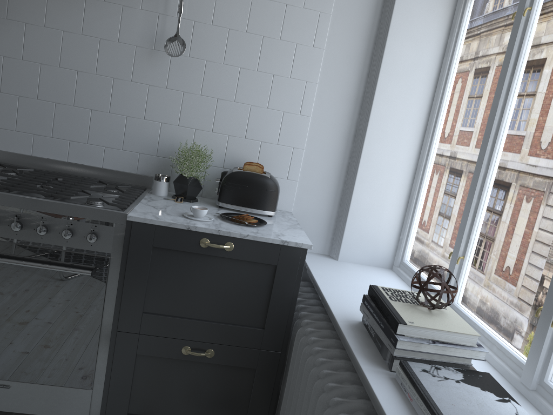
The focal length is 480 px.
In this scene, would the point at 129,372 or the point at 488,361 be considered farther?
the point at 129,372

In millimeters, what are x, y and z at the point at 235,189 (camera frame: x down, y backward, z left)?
(-82, -2230, 192)

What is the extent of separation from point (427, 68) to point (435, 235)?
82 cm

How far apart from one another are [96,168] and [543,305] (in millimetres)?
1977

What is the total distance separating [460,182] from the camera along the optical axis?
6.75 ft

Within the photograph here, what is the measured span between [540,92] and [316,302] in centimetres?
122

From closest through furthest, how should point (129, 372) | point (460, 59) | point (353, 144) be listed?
point (129, 372) < point (460, 59) < point (353, 144)

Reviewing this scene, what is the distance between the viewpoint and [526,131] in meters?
1.67

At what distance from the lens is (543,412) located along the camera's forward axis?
133cm

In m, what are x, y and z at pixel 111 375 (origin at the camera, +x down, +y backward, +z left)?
(0.68, -1.93, 0.67)

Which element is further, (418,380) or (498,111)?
(498,111)

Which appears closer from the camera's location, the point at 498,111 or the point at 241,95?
the point at 498,111

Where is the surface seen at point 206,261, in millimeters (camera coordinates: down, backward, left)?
(214, -1890, 278)

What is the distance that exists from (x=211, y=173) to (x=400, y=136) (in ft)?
3.18

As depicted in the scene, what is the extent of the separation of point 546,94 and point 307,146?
113 centimetres

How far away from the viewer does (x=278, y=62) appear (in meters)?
2.36

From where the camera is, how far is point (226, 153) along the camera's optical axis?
242cm

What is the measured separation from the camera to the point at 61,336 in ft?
6.18

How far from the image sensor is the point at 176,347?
1.94 m

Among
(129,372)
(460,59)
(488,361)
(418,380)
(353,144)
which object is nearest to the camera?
(418,380)

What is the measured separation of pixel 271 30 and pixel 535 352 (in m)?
1.76

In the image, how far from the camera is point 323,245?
2.57 meters

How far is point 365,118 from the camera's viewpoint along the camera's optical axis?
2.39 metres
